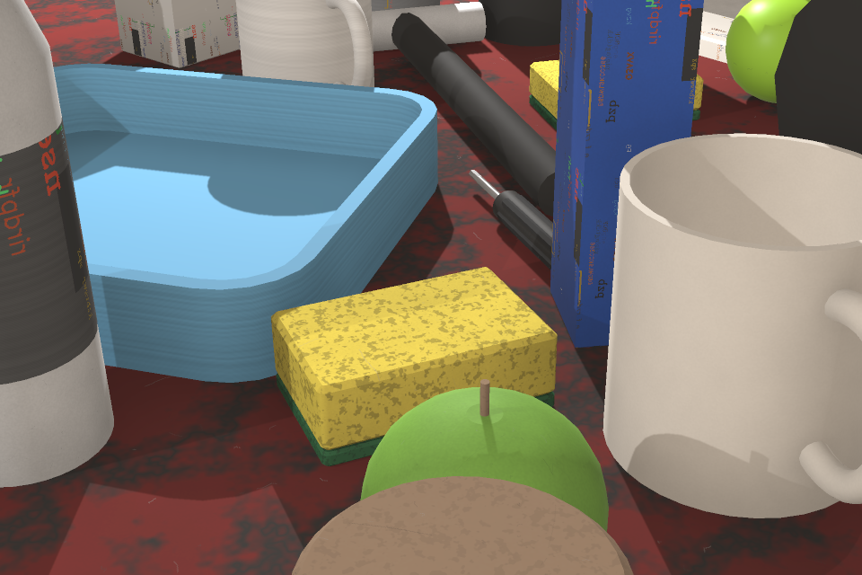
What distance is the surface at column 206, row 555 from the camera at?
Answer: About 360 mm
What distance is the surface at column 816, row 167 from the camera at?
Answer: About 398 mm
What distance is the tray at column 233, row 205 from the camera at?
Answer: About 580 mm
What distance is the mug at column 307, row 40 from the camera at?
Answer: About 652 mm
